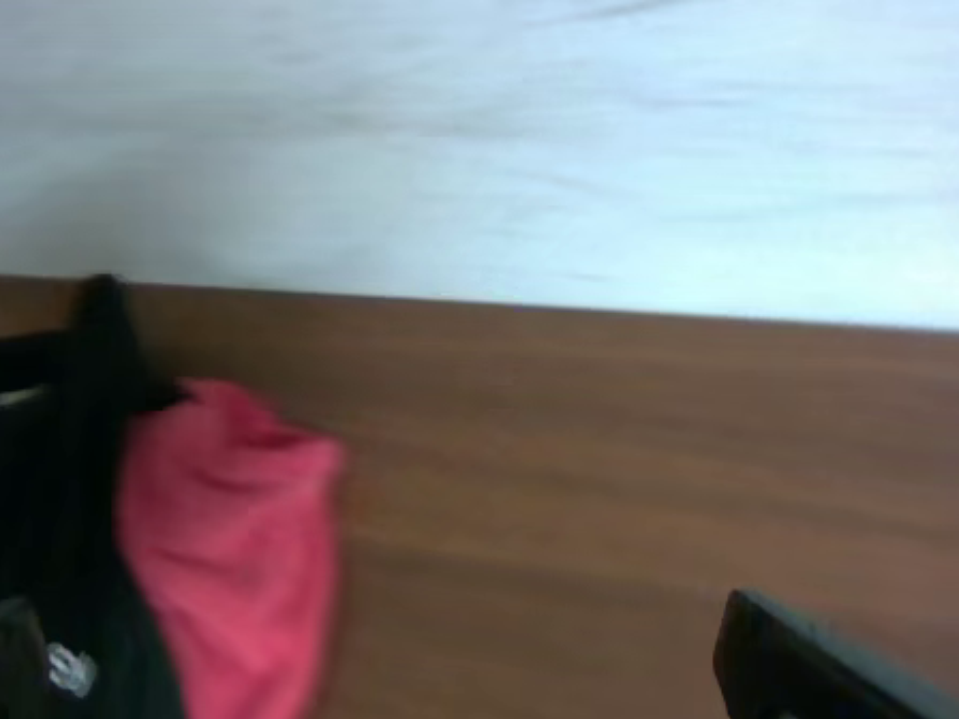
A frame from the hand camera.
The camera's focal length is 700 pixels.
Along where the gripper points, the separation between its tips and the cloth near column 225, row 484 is 19 centimetres.
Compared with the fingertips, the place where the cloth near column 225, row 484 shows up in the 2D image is higher.
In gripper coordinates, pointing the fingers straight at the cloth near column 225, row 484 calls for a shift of 7 centimetres to the left and 10 centimetres down.
